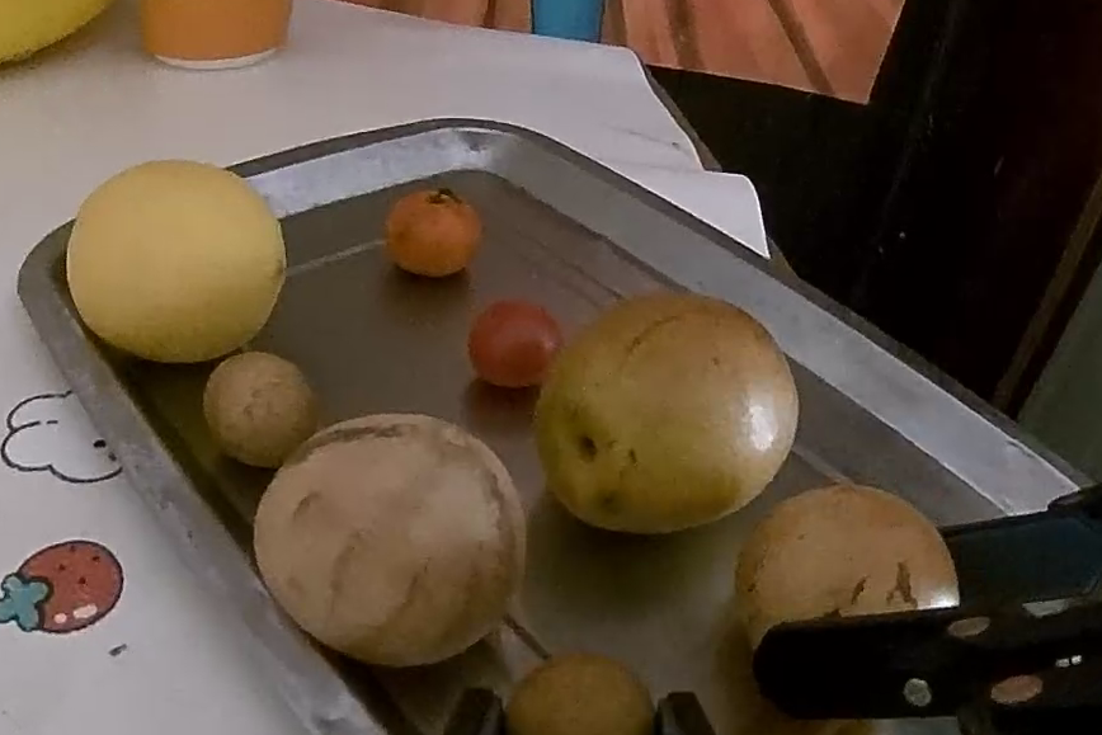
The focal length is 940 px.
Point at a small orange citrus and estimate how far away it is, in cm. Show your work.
Location: (432, 231)
Edge pixels: (385, 234), (480, 234)
Apparent size = 480 - 385 = 95 px
Physical size ~ 2.9 cm
Depth = focal length * physical size / apparent size = 940 * 2.9 / 95 = 28.7 cm
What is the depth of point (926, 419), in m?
0.262
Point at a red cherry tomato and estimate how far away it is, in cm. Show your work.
Location: (514, 342)
Edge pixels: (497, 388), (526, 301)
Apparent size = sqrt((526 - 497)**2 + (388 - 301)**2) = 92 px
Physical size ~ 2.4 cm
Depth = focal length * physical size / apparent size = 940 * 2.4 / 92 = 24.5 cm
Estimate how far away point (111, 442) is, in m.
0.201
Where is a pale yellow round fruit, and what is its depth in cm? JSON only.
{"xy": [174, 259], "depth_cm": 20.9}
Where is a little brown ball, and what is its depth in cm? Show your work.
Location: (260, 405)
Edge pixels: (217, 447), (298, 367)
Apparent size = sqrt((298 - 217)**2 + (447 - 367)**2) = 114 px
Physical size ~ 2.7 cm
Depth = focal length * physical size / apparent size = 940 * 2.7 / 114 = 22.3 cm
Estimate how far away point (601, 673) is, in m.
0.147
